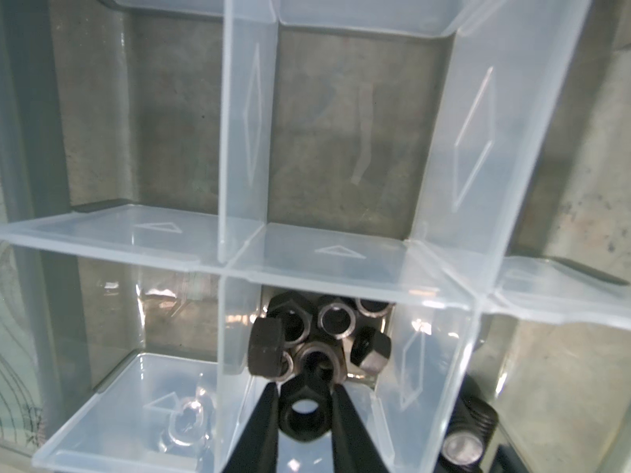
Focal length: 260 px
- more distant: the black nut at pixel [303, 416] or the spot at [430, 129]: spot at [430, 129]
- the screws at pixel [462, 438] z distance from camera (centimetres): 9.5
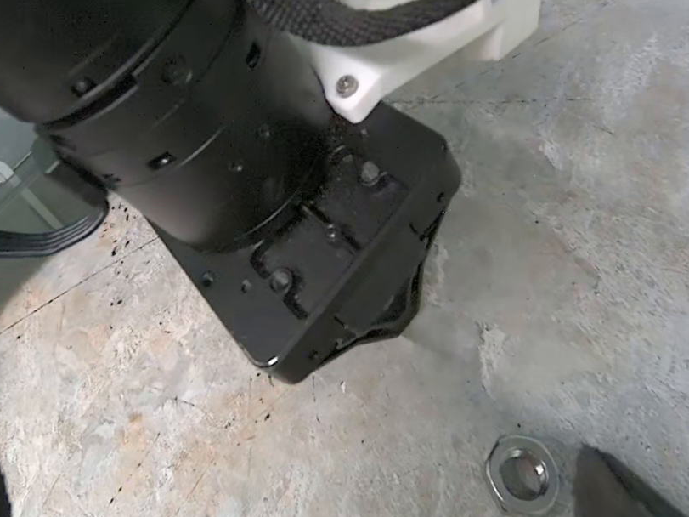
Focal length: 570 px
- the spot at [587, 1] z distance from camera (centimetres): 30.4
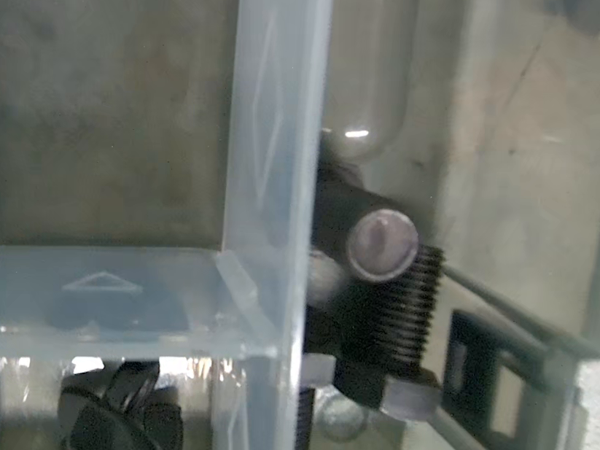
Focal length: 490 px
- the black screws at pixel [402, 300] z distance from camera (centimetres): 13.8
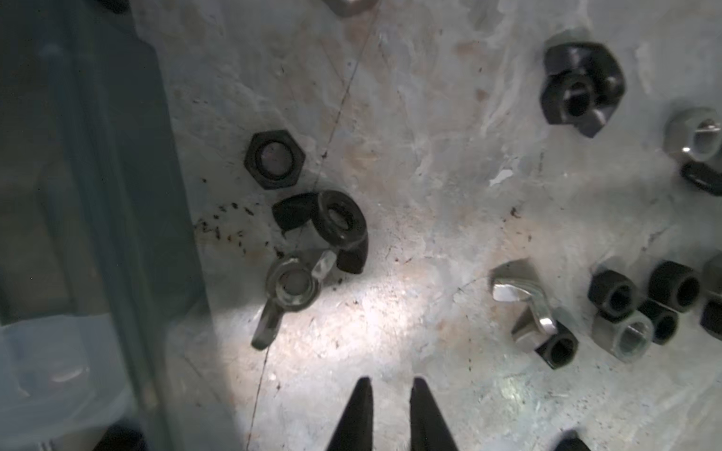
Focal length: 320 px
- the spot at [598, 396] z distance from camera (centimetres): 16.6
